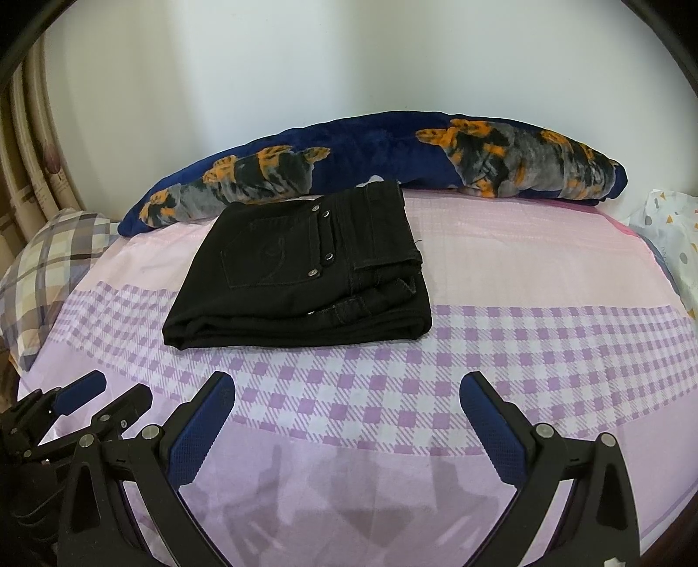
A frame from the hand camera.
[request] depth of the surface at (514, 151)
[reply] The camera is 31.3 cm from the surface at (514, 151).
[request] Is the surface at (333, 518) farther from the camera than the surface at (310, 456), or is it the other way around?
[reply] The surface at (310, 456), by depth.
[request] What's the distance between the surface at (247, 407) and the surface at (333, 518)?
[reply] The distance is about 10.7 cm.
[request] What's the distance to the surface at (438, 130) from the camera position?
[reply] I'd estimate 33.3 cm.
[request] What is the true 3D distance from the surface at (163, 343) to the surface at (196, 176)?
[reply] Estimated: 34.3 cm.
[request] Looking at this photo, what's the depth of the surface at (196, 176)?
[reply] I'd say 41.0 cm.
